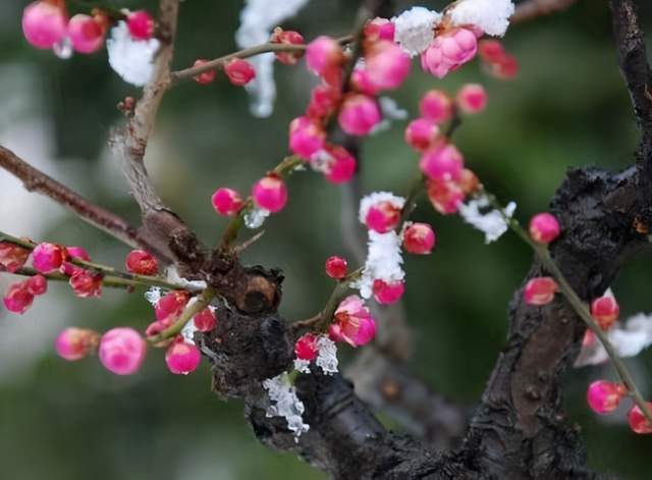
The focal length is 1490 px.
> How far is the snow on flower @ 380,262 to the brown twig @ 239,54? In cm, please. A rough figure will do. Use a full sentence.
The segment joining the snow on flower @ 380,262 and the brown twig @ 239,54 has a length of 5 cm.
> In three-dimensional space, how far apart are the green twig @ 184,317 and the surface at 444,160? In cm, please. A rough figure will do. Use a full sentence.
distance from the green twig @ 184,317 to the surface at 444,160 is roughly 6 cm
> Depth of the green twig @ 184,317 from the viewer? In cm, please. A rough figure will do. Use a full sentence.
The distance from the camera to the green twig @ 184,317 comes out to 28 cm.
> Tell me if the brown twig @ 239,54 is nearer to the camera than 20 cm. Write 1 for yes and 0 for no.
0
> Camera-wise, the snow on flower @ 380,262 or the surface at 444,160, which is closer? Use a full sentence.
Between the surface at 444,160 and the snow on flower @ 380,262, the nearer to the camera turns out to be the surface at 444,160.
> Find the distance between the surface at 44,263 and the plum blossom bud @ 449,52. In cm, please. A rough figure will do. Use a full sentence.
The distance separating the surface at 44,263 and the plum blossom bud @ 449,52 is roughly 9 cm.
